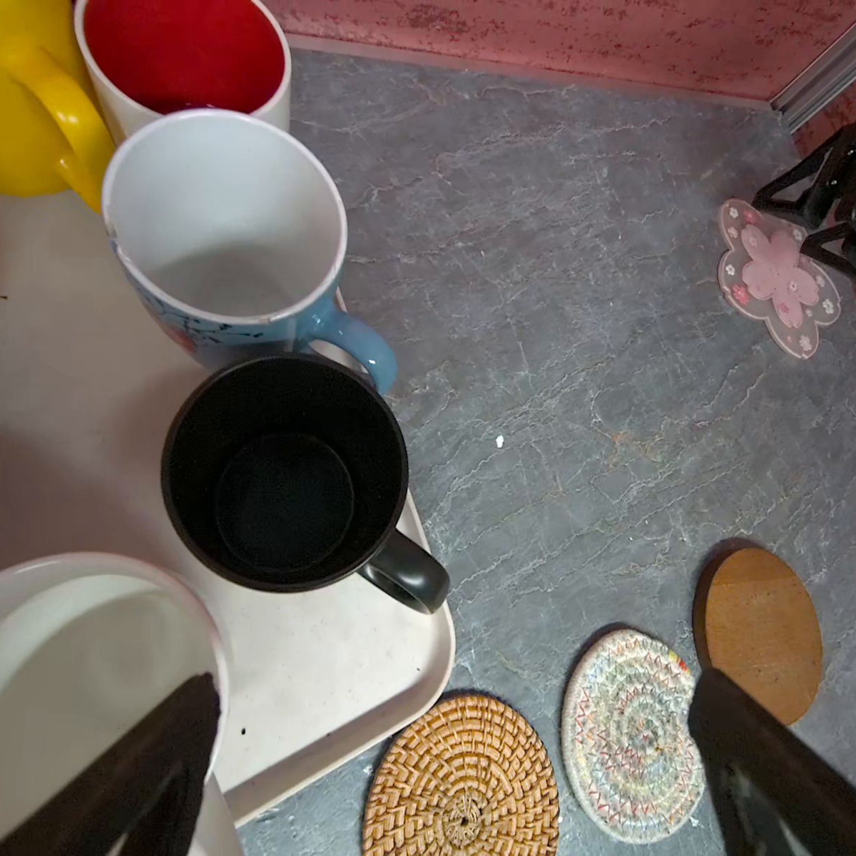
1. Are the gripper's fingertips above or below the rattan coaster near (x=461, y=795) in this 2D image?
above
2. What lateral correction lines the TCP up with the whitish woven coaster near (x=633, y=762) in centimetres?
right by 10.7 centimeters
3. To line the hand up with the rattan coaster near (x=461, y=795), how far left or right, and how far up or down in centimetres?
right by 0.6 centimeters; down by 18.3 centimeters
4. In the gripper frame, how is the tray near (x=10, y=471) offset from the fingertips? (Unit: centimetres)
left by 19.9 centimeters; down by 2.8 centimeters; forward by 12.7 centimeters
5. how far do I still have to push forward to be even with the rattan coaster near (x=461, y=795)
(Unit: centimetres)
8.0 centimeters
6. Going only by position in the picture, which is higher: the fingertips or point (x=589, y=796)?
the fingertips
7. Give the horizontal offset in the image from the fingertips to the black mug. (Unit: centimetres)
left by 8.7 centimeters
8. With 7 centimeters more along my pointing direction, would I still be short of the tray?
yes
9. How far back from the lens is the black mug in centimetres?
25.6 centimeters
